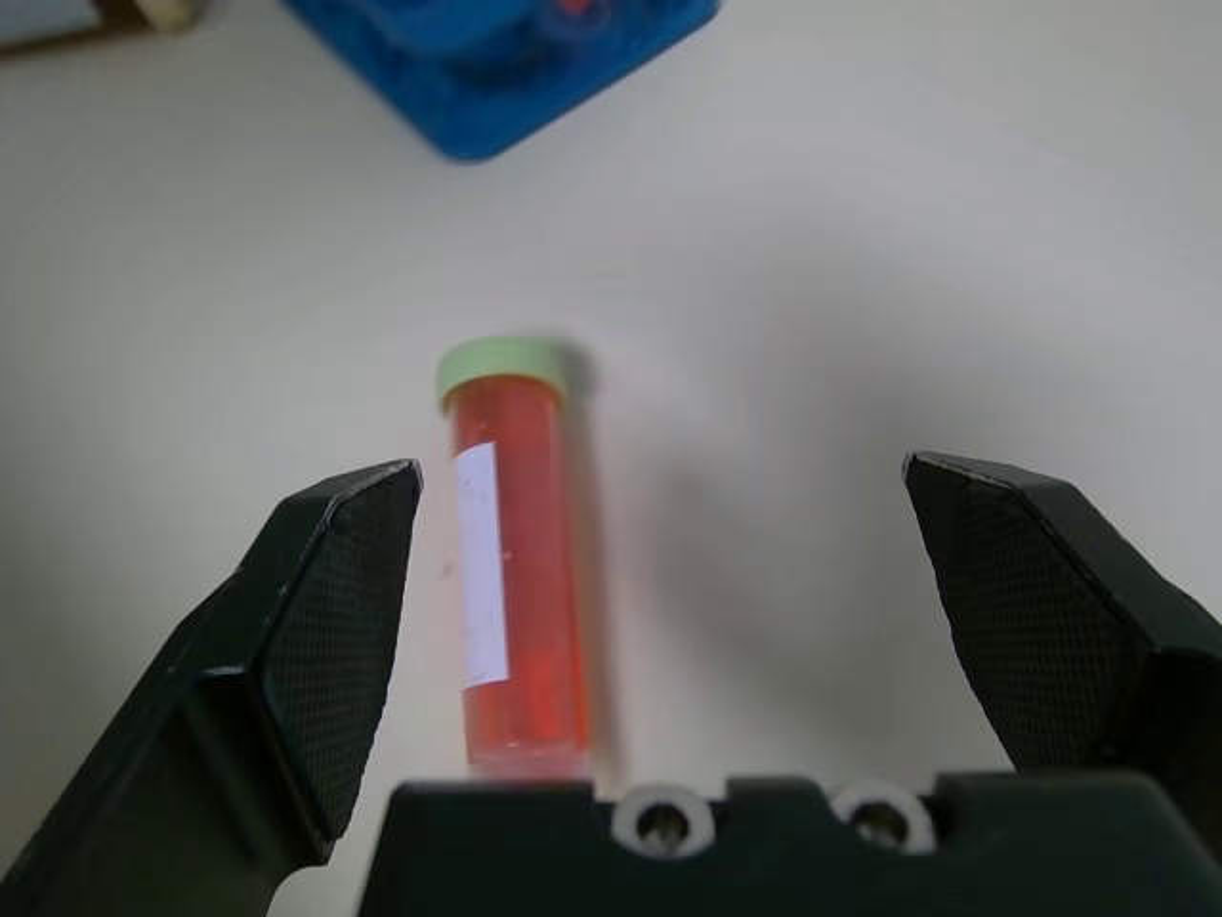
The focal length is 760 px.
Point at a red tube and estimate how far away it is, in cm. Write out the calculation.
Pixel: (514, 549)
Edge pixels: (459, 562), (574, 553)
Span in the image = √((574 - 459)² + (562 - 553)²) = 115 px
Real span ≈ 2.8 cm
Depth = focal length × real span / span in the image = 760 × 2.8 / 115 = 18.5 cm
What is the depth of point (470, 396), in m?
0.187
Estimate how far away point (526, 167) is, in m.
0.249
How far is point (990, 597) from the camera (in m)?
0.081
